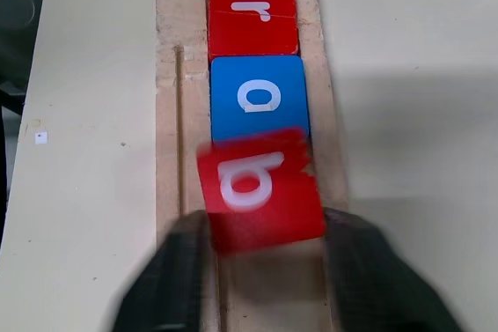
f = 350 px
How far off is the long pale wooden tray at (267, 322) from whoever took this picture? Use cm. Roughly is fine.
10 cm
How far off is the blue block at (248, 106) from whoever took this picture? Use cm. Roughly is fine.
12 cm
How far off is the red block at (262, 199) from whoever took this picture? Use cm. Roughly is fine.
10 cm
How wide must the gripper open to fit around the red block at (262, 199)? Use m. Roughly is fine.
0.03 m
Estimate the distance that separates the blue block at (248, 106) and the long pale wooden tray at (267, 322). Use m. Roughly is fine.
0.07 m
